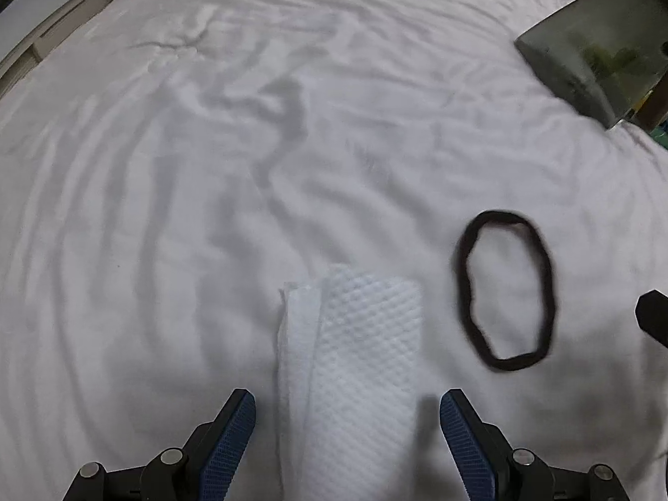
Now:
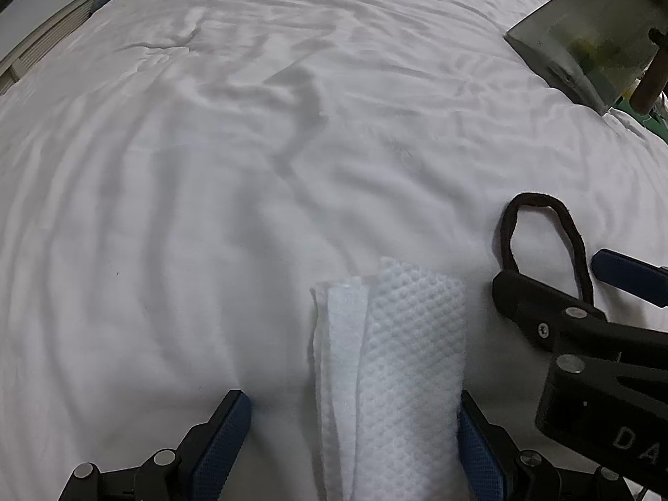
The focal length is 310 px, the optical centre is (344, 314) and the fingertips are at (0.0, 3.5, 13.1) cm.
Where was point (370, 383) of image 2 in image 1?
[321, 372]
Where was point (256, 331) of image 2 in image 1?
[231, 323]
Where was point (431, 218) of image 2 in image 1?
[391, 230]
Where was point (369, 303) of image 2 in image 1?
[322, 304]
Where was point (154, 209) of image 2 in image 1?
[152, 214]
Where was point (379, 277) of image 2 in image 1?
[331, 282]
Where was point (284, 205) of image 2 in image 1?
[260, 213]
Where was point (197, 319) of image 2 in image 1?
[182, 310]
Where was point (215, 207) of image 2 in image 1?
[202, 214]
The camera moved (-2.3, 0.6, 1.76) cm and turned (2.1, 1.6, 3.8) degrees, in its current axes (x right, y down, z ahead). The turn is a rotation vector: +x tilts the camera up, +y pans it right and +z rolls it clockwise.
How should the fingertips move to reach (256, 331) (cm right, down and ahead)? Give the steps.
In image 1: (231, 323)
Lens distortion: too large to triangulate
Estimated depth ~ 11.7 cm
Right of the camera = (x - centre x) * depth / focal length = (256 - 344) * 11.7 / 310 = -3.3 cm
Down from the camera = (y - centre y) * depth / focal length = (331 - 314) * 11.7 / 310 = 0.6 cm
From the fingertips = (right, down, depth) - fingertips = (-3.3, 0.6, 11.7) - (0.0, 3.5, 13.1) = (-3.3, -2.9, -1.4) cm
Between the fingers? no
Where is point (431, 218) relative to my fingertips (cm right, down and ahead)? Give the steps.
In image 1: (391, 230)
Lens distortion: small
Corrected for the turn = (391, 230) rotated by (-2.1, -1.6, -3.8) degrees = (377, 240)
Parallax in x = 377 - 431 = -54 px
Pixels from centre = 377 - 344 = 33 px
Depth = (focal length * move right - pixels from centre * move ahead) / parallax = (310 * (-2.3) - 33 * 1.76) / (-54) = (-713 - 58.08) / (-54) = -771.08 / (-54) = 14.3 cm
Right of the camera ~ 4.3 cm
Down from the camera ~ -4.7 cm
From the fingertips = (right, down, depth) - fingertips = (4.3, -4.7, 14.3) - (0.0, 3.5, 13.1) = (4.3, -8.2, 1.2) cm
Between the fingers? no
